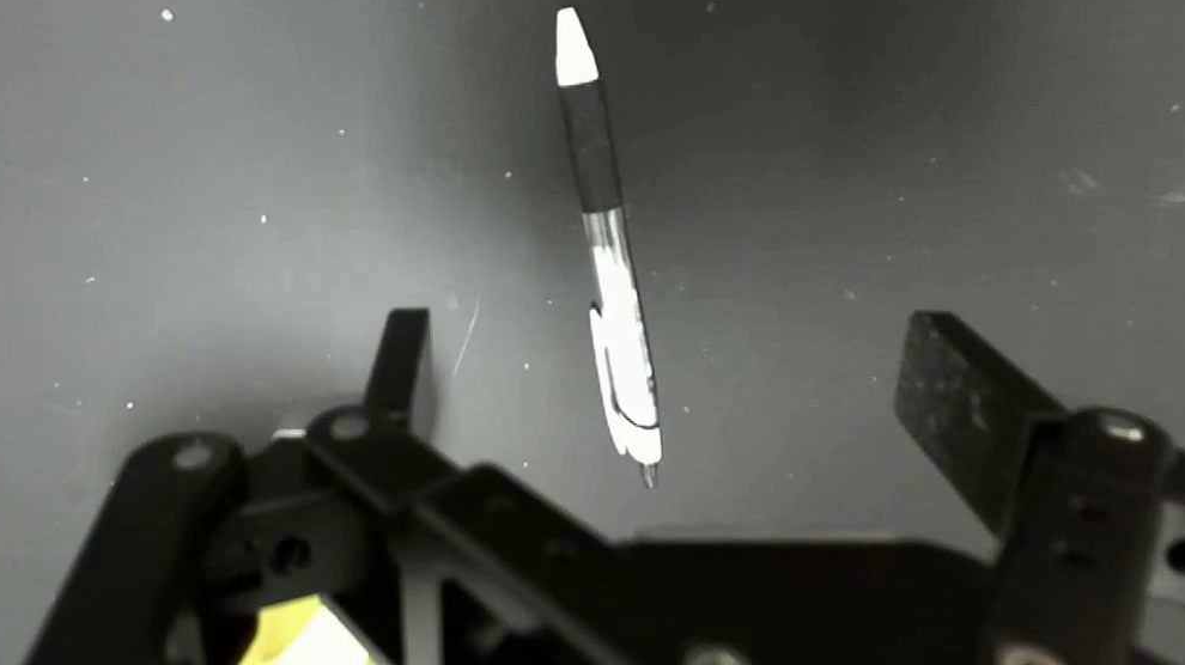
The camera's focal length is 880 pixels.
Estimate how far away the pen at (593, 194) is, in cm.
26.0
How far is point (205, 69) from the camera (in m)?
0.237
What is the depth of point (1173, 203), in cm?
24.4
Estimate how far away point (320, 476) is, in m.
0.110
